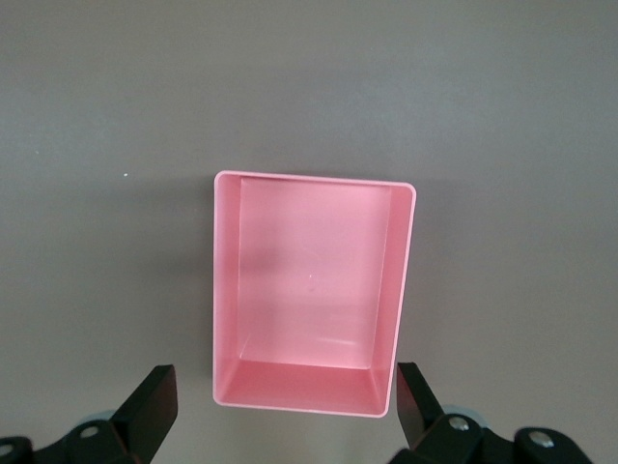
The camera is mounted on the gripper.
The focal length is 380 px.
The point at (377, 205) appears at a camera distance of 54.3 centimeters.
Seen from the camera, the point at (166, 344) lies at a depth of 60.5 centimeters.
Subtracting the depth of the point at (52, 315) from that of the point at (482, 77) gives -9.7 centimeters.
